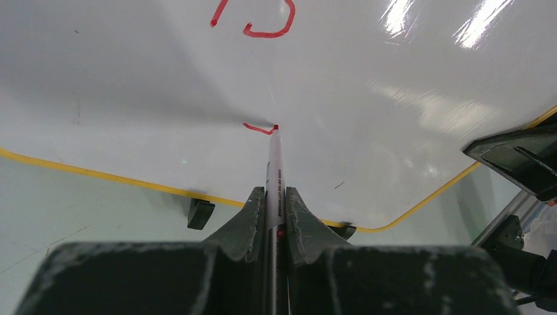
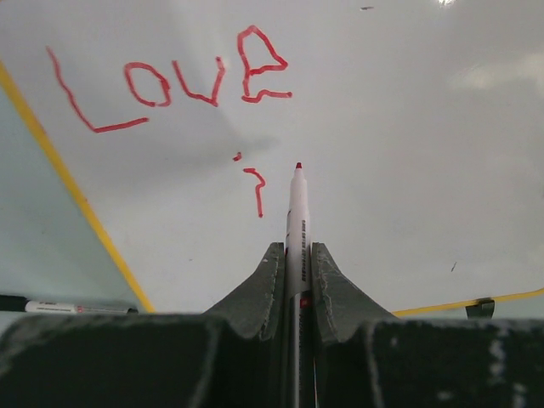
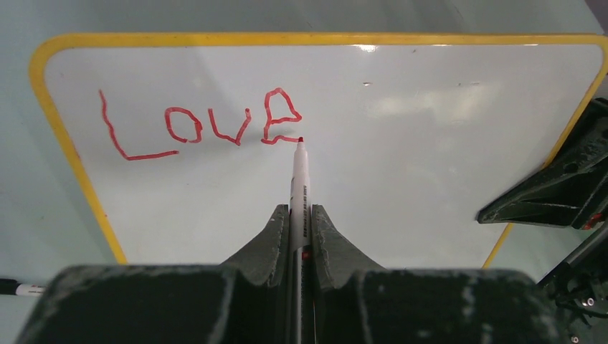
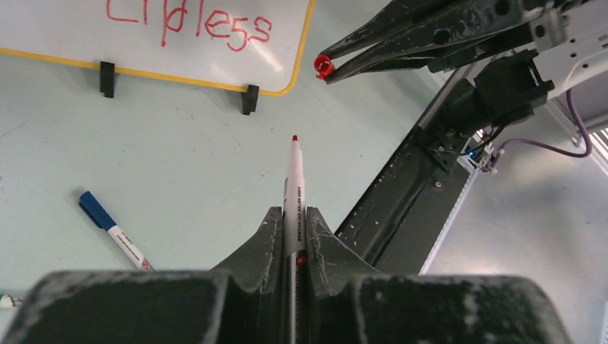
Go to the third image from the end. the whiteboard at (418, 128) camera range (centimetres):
20.1
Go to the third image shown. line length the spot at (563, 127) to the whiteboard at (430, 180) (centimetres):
11.0
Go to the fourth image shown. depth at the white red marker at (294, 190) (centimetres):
15.0
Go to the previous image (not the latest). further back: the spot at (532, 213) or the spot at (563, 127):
spot at (532, 213)
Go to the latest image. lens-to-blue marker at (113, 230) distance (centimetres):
30.4
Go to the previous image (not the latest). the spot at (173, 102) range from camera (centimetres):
16.8
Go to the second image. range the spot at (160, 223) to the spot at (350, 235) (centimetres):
13.0
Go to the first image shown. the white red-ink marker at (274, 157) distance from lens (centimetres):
16.1
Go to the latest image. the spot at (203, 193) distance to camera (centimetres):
35.6
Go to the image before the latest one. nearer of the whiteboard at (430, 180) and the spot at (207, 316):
spot at (207, 316)
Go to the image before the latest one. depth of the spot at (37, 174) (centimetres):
32.1
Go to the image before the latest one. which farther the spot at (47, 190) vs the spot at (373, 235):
spot at (47, 190)
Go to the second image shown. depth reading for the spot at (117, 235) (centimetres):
26.0
